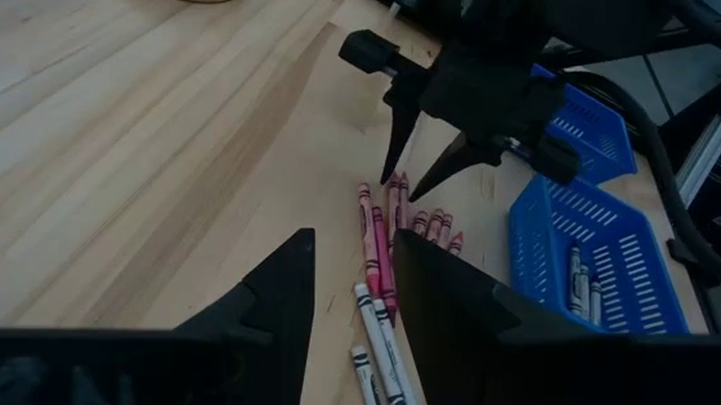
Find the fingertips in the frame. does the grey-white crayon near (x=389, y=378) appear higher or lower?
lower
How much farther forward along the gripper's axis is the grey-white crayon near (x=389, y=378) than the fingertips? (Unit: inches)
3.7 in
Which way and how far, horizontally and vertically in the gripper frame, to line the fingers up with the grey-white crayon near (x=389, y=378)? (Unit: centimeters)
right: 3.1 cm, down: 14.0 cm
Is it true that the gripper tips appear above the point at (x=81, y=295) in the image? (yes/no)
yes
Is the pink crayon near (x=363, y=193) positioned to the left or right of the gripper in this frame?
right
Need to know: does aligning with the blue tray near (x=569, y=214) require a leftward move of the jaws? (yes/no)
no
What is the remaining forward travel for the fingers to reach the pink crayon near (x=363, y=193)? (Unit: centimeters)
21.2 cm
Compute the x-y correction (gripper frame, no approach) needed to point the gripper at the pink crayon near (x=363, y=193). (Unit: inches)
right: 1.0 in, down: 2.8 in
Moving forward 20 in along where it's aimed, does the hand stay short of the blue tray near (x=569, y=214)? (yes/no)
no
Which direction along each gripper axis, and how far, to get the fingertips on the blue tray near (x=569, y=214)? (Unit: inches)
right: 8.6 in, down: 4.2 in, forward: 9.9 in
